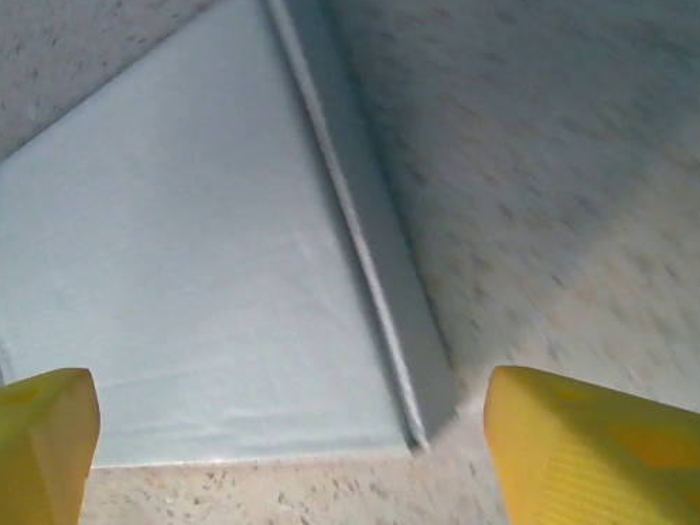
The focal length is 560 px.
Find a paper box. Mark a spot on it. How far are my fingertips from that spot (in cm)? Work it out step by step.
Where the fingertips would meet: pixel (290, 396), depth ≈ 9.3 cm
Paper box: pixel (195, 299), depth ≈ 17.1 cm
Forward = object depth − fingertip depth = 17.1 − 9.3 = 7.8 cm
Right of the fingertips ≈ -2.8 cm
Down from the fingertips ≈ -0.1 cm
Total distance = √(forward² + right² + down²) = √(7.8² + (-2.8)² + (-0.1)²) = 8.3 cm
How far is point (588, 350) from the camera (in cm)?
13.8
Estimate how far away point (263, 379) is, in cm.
15.9
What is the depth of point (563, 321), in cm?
14.1
